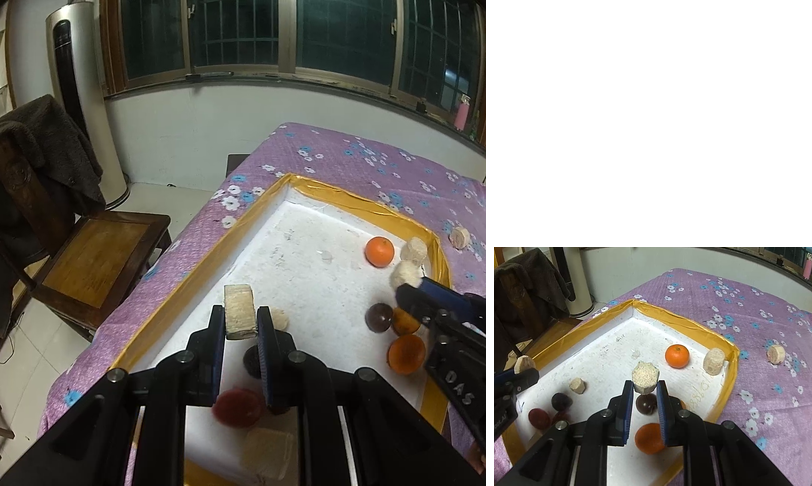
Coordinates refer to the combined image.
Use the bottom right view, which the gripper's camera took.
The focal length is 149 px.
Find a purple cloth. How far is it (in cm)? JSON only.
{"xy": [766, 304], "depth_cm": 34.8}
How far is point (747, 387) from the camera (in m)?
0.176
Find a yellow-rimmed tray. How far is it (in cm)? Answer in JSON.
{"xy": [733, 363], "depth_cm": 16.6}
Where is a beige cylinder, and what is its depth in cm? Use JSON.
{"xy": [713, 361], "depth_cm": 18.1}
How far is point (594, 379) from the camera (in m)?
0.200
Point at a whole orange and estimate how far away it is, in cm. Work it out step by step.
Location: (677, 356)
Endpoints: (664, 356), (689, 356)
Apparent span = 689 - 664 = 25 px
Real span ~ 3.5 cm
Distance = focal length * real span / apparent span = 149 * 3.5 / 25 = 20.9 cm
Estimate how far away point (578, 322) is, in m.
0.810
